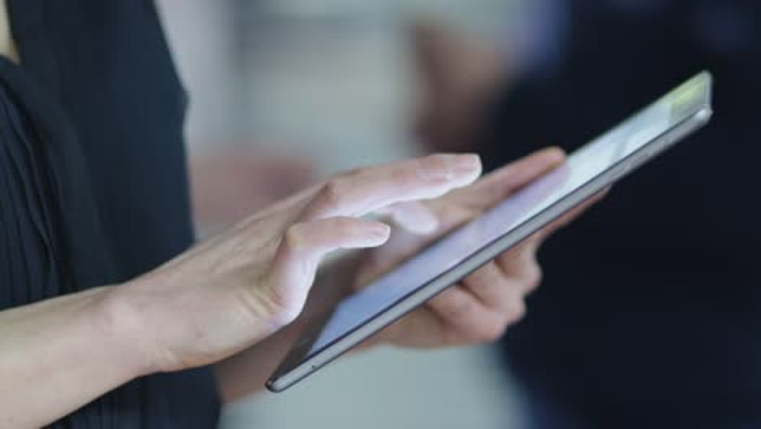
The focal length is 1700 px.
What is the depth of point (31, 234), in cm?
74.0
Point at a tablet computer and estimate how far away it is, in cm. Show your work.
Position in the image: (498, 228)
Edges: (267, 384), (709, 91)
Size in the image = √((709 - 267)² + (384 - 91)²) = 530 px
True size ≈ 23.0 cm
Depth = focal length × true size / size in the image = 1700 × 23.0 / 530 = 73.8 cm
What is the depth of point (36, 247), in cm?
74.2
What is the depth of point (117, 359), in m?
0.675
